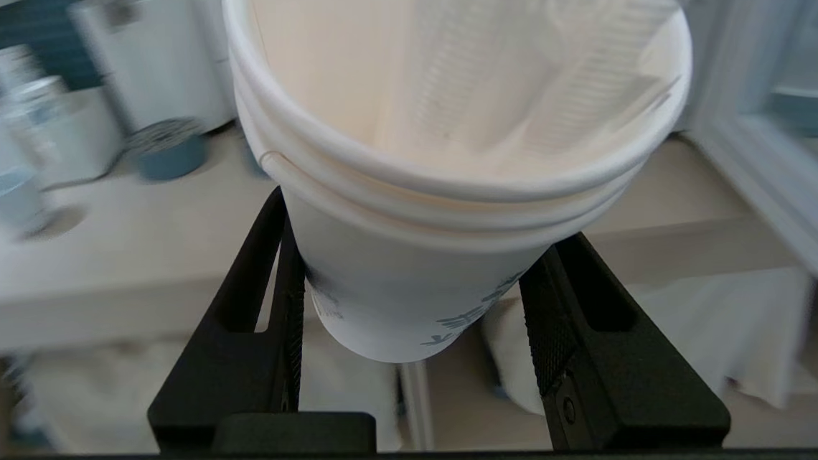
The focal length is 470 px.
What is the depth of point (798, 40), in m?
0.468
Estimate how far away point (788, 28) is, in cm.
47.3
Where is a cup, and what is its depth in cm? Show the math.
Pixel: (9, 194)
Edges: (0, 174), (26, 236)
Size in the image = √((26 - 0)² + (236 - 174)²) = 67 px
True size ≈ 9.2 cm
Distance = focal length × true size / size in the image = 470 × 9.2 / 67 = 64.5 cm
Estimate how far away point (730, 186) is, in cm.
54.1
